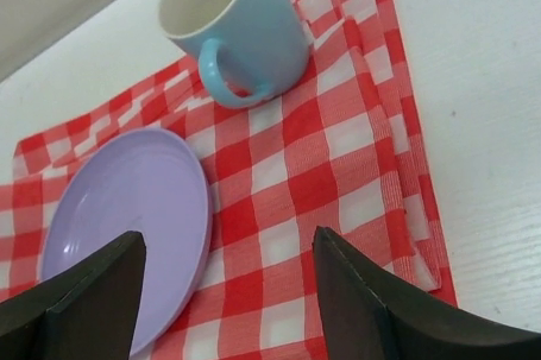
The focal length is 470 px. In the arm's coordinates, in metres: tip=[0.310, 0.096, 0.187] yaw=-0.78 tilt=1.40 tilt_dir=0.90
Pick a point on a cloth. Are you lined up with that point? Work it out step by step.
Cloth: at (338, 164)
Spot straight below the gripper: (402, 321)
Error right in the picture ≈ -0.018 m
Error up in the picture ≈ 0.099 m
Picture right, in the arm's axes = (cos(yaw), sin(yaw)) = (cos(-0.78), sin(-0.78)) = (0.711, -0.703)
Picture up, in the arm's axes = (-sin(yaw), cos(yaw)) = (0.703, 0.711)
Move = error right × picture right + error up × picture up = -0.018 × (0.711, -0.703) + 0.099 × (0.703, 0.711) = (0.057, 0.083) m
Target = tip + move = (0.310, 0.096) + (0.057, 0.083) = (0.367, 0.179) m
Length of the move = √(0.057² + 0.083²) = 0.101 m
Lined up (within 0.02 m)? 0.101 ≥ 0.02, so no
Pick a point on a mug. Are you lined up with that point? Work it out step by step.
Mug: at (237, 16)
Spot straight below the gripper: (402, 321)
Error right in the picture ≈ -0.036 m
Error up in the picture ≈ 0.171 m
Picture right, in the arm's axes = (cos(yaw), sin(yaw)) = (cos(-0.78), sin(-0.78)) = (0.711, -0.703)
Picture up, in the arm's axes = (-sin(yaw), cos(yaw)) = (0.703, 0.711)
Move = error right × picture right + error up × picture up = -0.036 × (0.711, -0.703) + 0.171 × (0.703, 0.711) = (0.095, 0.147) m
Target = tip + move = (0.310, 0.096) + (0.095, 0.147) = (0.405, 0.243) m
Length of the move = √(0.095² + 0.147²) = 0.175 m
Lined up (within 0.02 m)? 0.175 ≥ 0.02, so no
